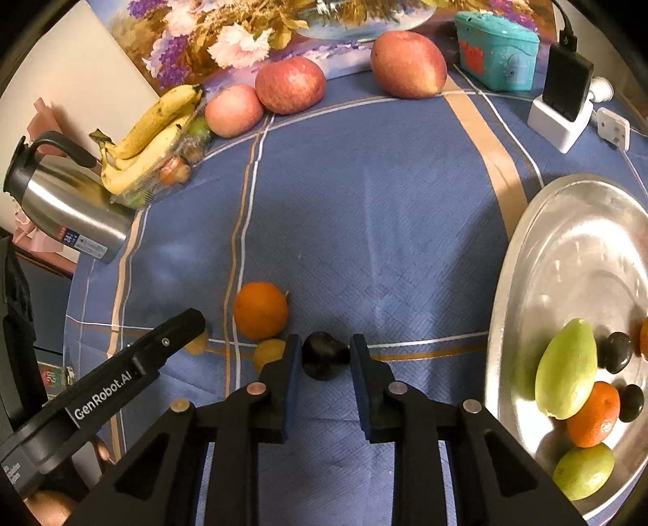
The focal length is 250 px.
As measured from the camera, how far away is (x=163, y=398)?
17.9cm

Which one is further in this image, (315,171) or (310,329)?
(315,171)

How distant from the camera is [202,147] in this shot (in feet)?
0.859

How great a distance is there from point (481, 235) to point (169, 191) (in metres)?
0.351

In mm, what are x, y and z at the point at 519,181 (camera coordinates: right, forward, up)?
(137, 123, 67)

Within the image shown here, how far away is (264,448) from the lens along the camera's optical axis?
136 mm

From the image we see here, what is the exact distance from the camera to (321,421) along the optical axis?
0.431 ft

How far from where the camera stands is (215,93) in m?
0.253

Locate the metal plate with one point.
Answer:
(567, 251)

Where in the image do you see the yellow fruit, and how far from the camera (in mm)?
[269,353], 137 mm

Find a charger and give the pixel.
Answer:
(563, 96)

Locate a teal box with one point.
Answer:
(497,50)

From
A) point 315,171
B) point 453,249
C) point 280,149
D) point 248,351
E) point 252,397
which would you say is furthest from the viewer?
point 280,149

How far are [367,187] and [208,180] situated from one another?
184 mm

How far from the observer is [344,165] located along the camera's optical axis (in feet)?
0.592

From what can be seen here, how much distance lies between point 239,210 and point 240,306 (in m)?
0.104

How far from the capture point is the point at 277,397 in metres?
0.077

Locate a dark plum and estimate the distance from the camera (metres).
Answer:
[322, 359], 0.121 metres

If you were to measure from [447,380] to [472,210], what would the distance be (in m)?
0.105

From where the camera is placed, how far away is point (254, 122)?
0.807ft

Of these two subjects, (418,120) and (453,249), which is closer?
(453,249)

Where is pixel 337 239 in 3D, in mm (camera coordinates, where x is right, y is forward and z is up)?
(10, 163, 25)
